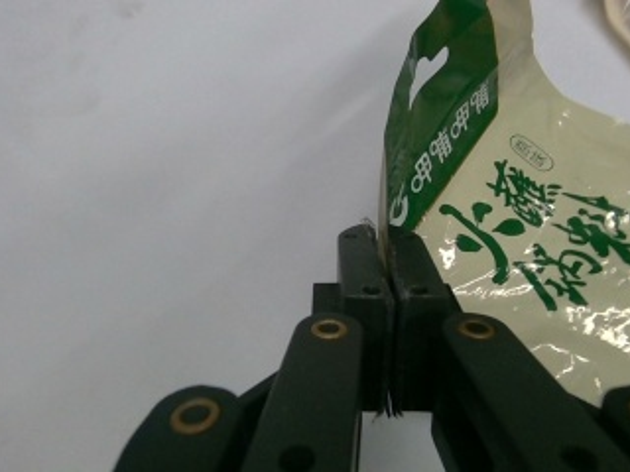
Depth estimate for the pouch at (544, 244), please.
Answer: 137 mm
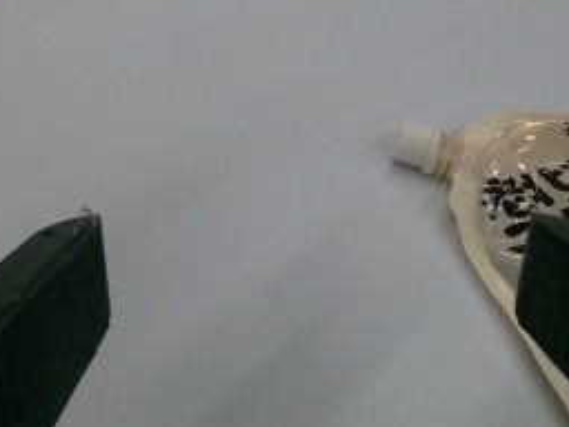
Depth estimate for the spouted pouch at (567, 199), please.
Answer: 198 mm
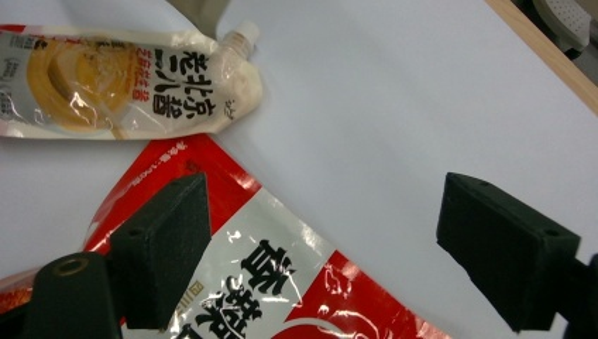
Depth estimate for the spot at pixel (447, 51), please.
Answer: 289 mm
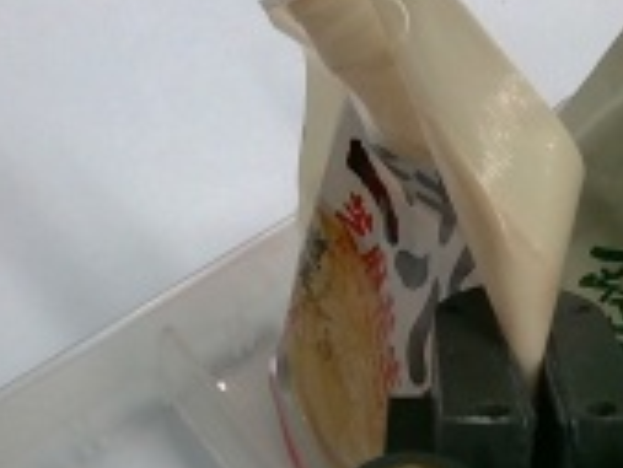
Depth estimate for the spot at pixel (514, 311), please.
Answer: 87 mm
